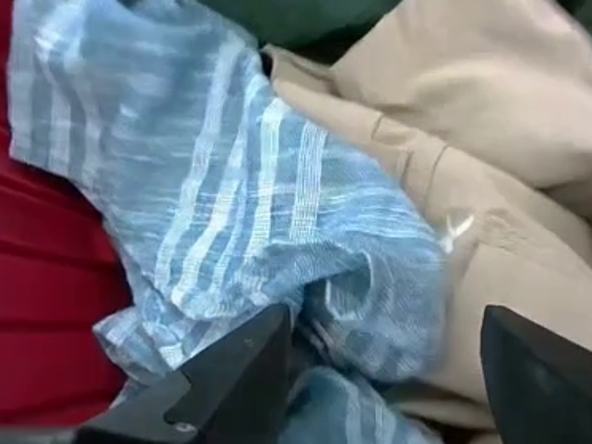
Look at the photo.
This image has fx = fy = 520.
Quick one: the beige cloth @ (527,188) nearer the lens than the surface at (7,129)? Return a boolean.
true
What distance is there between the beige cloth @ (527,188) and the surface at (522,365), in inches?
Approximately 3.3 in.
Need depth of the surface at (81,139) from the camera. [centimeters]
Roughly 20.8 cm.
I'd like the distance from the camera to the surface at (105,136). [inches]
The depth is 7.9 in.
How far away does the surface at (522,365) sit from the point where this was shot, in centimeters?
The depth is 8.1 cm.
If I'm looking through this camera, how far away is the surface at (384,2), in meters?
About 0.203 m.
